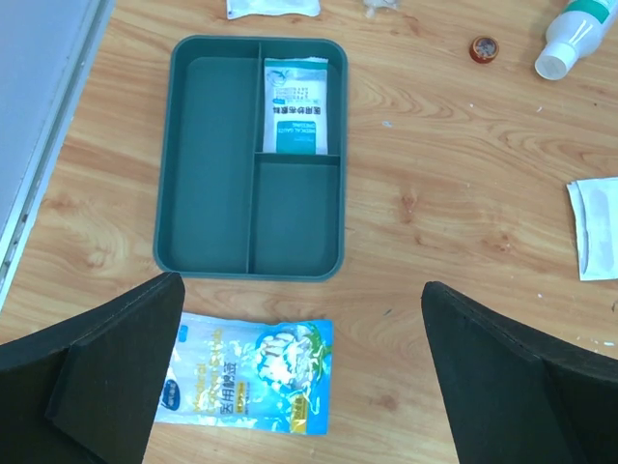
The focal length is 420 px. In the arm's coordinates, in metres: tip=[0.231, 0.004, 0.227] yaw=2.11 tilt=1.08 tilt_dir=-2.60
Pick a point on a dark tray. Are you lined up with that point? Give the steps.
Dark tray: pixel (166, 194)
Spot straight below the gripper: (302, 308)
Error right in the image ~ -0.119 m
Error up in the image ~ 0.092 m
Image right, in the arm's axes = (cos(yaw), sin(yaw)) = (cos(2.11), sin(2.11)) = (-0.513, 0.858)
Image up, in the arm's axes = (-sin(yaw), cos(yaw)) = (-0.858, -0.513)
Move = error right * image right + error up * image up = -0.119 * (-0.513, 0.858) + 0.092 * (-0.858, -0.513) = (-0.018, -0.149) m
Target = tip + move = (0.231, 0.004) + (-0.018, -0.149) = (0.213, -0.145) m
Distance to move = sqrt((-0.018)**2 + (-0.149)**2) = 0.150 m
Lined up (within 0.02 m)? 0.150 >= 0.02, so no
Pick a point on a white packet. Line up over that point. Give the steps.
White packet: pixel (295, 104)
Spot straight below the gripper: (302, 308)
Error right in the image ~ -0.011 m
Error up in the image ~ 0.185 m
Image right, in the arm's axes = (cos(yaw), sin(yaw)) = (cos(2.11), sin(2.11)) = (-0.513, 0.858)
Image up, in the arm's axes = (-sin(yaw), cos(yaw)) = (-0.858, -0.513)
Move = error right * image right + error up * image up = -0.011 * (-0.513, 0.858) + 0.185 * (-0.858, -0.513) = (-0.153, -0.104) m
Target = tip + move = (0.231, 0.004) + (-0.153, -0.104) = (0.078, -0.100) m
Distance to move = sqrt((-0.153)**2 + (-0.104)**2) = 0.185 m
Lined up already (within 0.02 m)? 0.185 >= 0.02, so no
